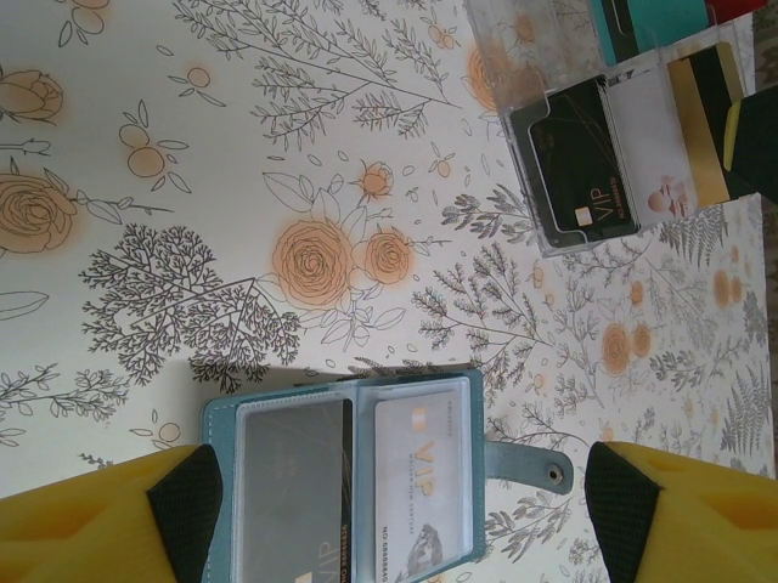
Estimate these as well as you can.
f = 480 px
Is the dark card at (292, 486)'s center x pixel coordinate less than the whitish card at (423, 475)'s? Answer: yes
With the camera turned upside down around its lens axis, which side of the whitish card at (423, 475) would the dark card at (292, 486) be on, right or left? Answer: right
